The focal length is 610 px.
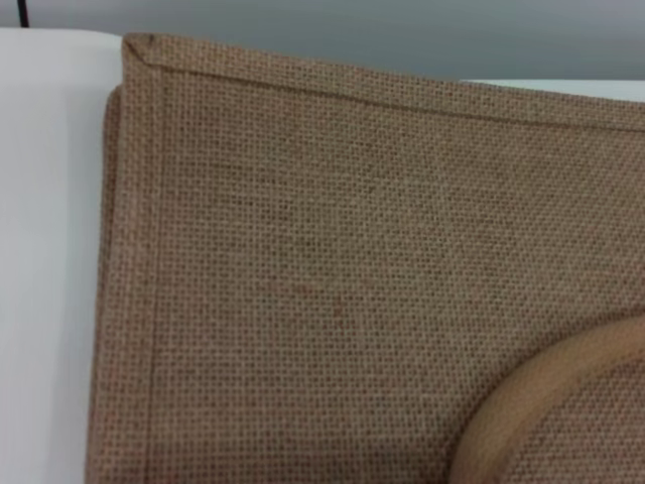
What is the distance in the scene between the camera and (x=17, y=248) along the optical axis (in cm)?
19.3

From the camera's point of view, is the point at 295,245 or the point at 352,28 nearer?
the point at 295,245

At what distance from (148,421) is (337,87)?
5.38 inches

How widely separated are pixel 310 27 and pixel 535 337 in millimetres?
162

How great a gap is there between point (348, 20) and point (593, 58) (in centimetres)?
14.9

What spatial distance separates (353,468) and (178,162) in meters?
0.110

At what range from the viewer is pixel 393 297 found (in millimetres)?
203

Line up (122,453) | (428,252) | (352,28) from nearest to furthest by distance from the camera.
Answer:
(122,453) → (428,252) → (352,28)

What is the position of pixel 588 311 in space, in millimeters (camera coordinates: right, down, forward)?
(98, 24, 224)

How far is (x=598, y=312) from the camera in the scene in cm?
22.5

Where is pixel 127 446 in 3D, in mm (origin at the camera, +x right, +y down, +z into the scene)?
(-49, 53, 162)

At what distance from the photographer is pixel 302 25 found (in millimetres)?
272

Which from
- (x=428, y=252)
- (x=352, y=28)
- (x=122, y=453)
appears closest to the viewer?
(x=122, y=453)

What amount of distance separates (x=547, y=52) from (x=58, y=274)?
264mm

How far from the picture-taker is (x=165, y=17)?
25.0 centimetres

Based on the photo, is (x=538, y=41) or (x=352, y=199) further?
(x=538, y=41)

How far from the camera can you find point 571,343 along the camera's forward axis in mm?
208

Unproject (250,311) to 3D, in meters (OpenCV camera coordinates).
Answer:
(-0.020, 0.020, 0.187)

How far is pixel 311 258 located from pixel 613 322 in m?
0.111

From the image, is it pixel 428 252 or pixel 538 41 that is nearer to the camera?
pixel 428 252

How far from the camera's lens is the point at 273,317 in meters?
0.188

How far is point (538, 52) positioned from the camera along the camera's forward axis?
0.322 metres

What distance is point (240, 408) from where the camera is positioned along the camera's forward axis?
174 millimetres
